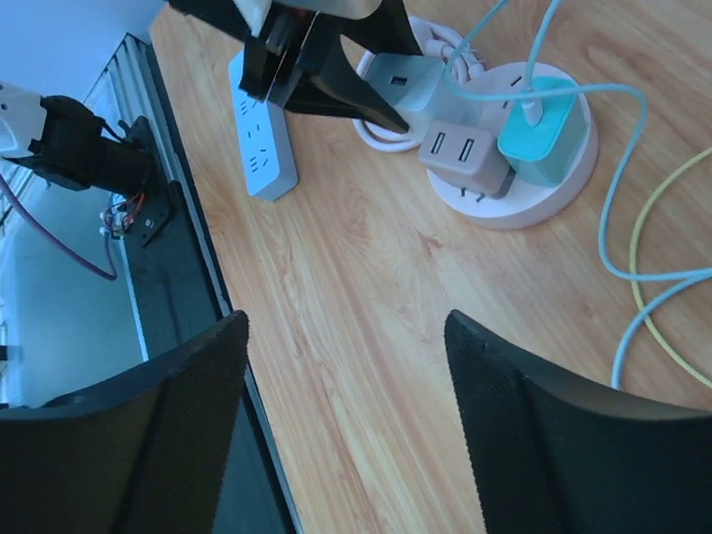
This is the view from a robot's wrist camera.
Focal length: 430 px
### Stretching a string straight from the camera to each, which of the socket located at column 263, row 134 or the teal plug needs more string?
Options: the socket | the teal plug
the socket

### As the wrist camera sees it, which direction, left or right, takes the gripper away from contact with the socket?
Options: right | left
right

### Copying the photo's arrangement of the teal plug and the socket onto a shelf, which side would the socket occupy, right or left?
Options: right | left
left

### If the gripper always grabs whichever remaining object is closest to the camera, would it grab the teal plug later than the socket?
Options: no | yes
no

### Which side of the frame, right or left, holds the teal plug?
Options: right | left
right

